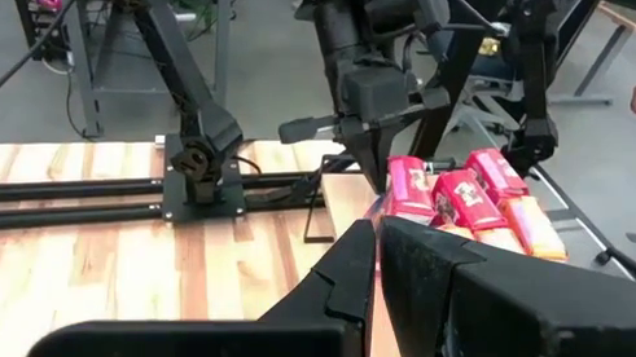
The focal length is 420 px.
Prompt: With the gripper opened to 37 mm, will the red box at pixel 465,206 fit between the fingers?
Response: No.

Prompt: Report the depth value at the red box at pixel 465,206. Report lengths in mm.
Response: 411

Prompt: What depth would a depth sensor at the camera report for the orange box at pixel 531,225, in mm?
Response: 407

